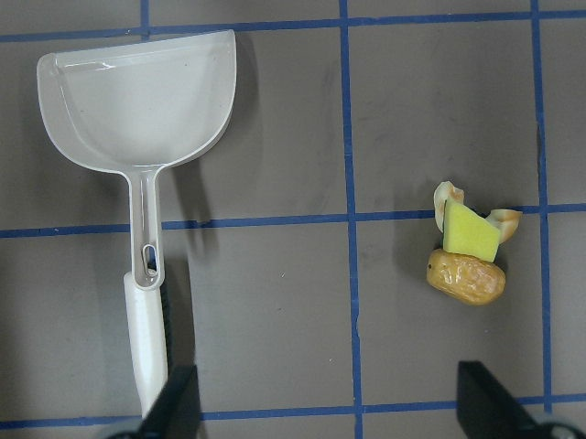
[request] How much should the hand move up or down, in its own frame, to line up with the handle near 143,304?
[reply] down by 65 mm
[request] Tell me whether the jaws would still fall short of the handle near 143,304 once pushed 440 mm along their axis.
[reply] no
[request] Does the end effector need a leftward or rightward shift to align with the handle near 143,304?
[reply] left
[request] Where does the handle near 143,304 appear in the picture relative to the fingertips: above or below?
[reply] above
